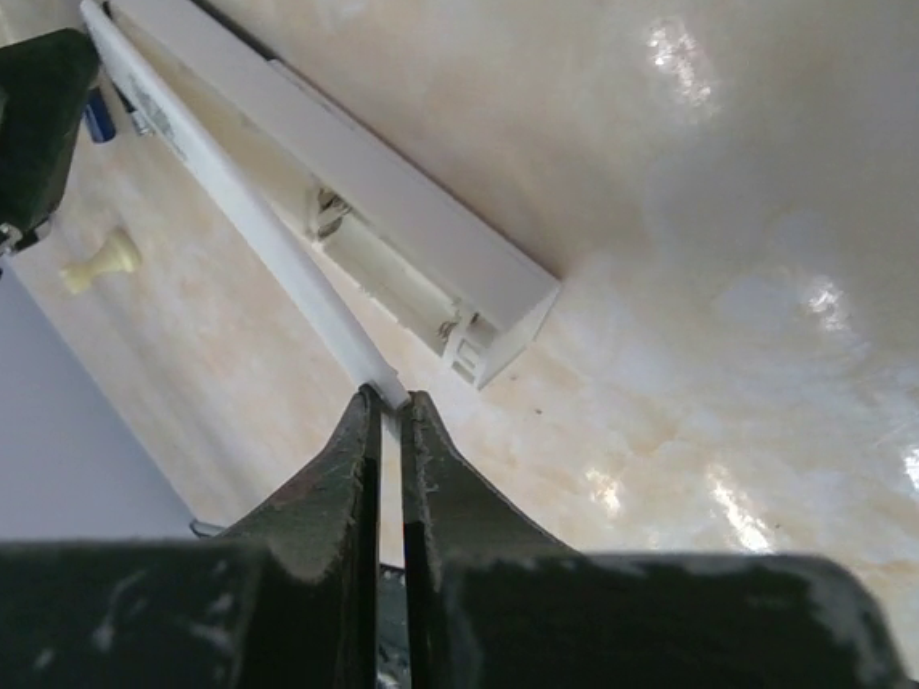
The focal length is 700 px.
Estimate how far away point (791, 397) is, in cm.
13.4
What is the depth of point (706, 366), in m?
0.144
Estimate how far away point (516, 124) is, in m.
0.145
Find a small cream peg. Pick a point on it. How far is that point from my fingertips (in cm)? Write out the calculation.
Where the fingertips would meet: at (396, 404), depth ~ 14.9 cm
Small cream peg: at (118, 256), depth ~ 37.1 cm
Ahead = object depth - fingertip depth = 37.1 - 14.9 = 22.2 cm
Right of the fingertips ~ -15.5 cm
Down from the fingertips ~ -4.8 cm
Distance = sqrt(ahead**2 + right**2 + down**2) = sqrt(22.2**2 + (-15.5)**2 + (-4.8)**2) = 27.5 cm
